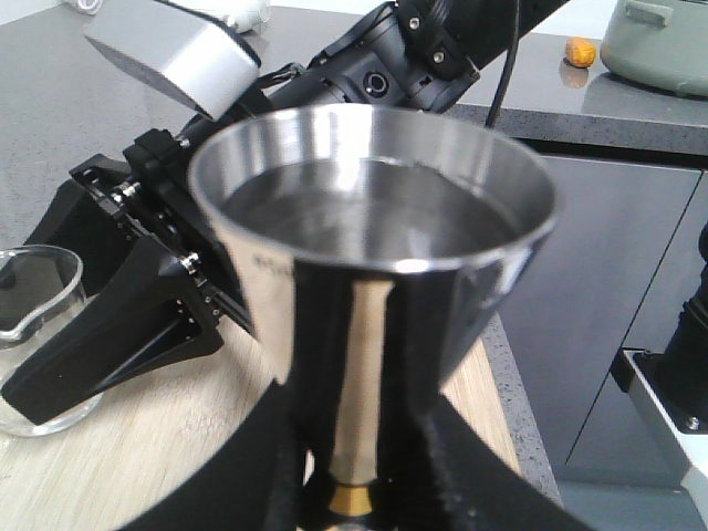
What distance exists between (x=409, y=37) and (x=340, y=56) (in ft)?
0.115

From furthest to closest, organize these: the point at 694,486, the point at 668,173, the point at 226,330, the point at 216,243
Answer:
1. the point at 668,173
2. the point at 694,486
3. the point at 226,330
4. the point at 216,243

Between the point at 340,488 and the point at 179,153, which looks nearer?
the point at 340,488

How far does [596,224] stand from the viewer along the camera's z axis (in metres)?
0.839

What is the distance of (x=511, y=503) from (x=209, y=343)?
17.8 cm

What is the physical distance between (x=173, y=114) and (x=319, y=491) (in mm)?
555

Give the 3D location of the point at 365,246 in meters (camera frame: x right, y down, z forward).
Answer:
(0.002, 0.000, 0.094)

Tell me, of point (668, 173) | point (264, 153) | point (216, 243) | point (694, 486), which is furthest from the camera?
point (668, 173)

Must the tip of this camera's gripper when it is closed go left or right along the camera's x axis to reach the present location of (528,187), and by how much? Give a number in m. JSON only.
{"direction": "right", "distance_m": 0.026}

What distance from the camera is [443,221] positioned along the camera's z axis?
94 mm

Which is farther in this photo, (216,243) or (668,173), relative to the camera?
(668,173)

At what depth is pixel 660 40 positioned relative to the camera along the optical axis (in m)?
0.821

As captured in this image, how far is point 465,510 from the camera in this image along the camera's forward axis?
0.208 ft

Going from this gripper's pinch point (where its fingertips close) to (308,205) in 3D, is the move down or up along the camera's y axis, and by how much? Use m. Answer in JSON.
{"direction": "up", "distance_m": 0.040}

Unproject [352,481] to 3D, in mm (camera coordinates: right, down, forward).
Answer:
(0, 39, 90)

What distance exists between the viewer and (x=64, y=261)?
215mm

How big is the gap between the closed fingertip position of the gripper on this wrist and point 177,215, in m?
0.123

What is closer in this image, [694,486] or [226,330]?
[226,330]

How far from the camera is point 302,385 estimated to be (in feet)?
0.237

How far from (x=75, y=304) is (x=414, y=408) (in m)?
0.169

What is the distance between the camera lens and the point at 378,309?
0.184 feet

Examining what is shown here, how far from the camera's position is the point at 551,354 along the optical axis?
3.236 ft

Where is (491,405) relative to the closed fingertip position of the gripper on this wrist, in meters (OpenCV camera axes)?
(0.064, 0.042, 0.138)

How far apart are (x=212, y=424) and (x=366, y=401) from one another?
0.177m

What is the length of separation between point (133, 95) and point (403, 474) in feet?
2.066

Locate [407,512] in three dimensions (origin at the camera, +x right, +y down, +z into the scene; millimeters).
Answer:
(8, 40, 81)

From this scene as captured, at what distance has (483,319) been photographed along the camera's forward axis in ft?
0.219
